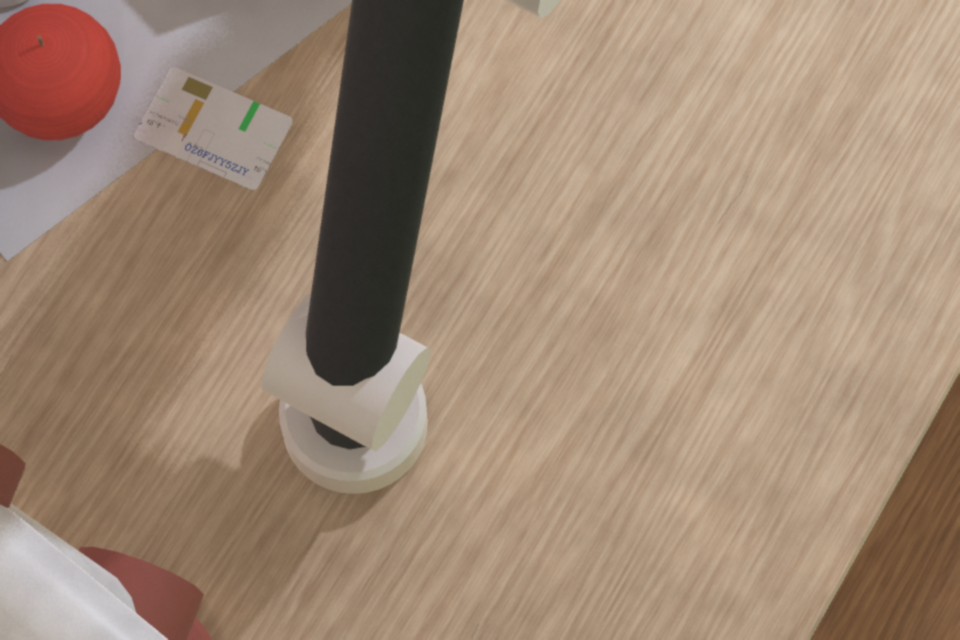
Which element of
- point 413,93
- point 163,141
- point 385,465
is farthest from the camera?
point 163,141

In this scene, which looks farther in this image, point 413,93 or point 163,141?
point 163,141

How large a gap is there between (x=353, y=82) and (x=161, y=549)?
42.0cm

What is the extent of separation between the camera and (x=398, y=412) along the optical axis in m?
1.519

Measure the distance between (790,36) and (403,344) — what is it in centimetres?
36.8

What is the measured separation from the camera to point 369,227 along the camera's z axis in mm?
1356

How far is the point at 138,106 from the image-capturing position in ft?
5.522

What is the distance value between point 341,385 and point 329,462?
0.101 metres

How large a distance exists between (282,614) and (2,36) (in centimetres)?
38.7

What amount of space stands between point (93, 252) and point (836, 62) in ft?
1.569

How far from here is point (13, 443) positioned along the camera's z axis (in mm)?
1611

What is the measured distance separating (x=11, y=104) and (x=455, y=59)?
0.914 feet

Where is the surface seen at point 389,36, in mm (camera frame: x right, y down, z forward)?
(-41, -130, 1231)

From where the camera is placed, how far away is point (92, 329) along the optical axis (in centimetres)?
163.5

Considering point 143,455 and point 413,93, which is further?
point 143,455

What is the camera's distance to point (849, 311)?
163.7cm

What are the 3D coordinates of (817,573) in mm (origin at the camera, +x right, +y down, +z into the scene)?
(198, 149, 1583)

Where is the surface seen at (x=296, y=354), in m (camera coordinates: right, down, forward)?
(-0.101, 0.019, 1.487)

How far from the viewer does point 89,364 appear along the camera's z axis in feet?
5.340

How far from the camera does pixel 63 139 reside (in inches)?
64.92

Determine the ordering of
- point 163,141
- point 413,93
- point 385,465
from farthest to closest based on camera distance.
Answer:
point 163,141 → point 385,465 → point 413,93

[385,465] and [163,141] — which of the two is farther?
[163,141]

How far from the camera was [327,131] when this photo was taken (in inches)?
66.07
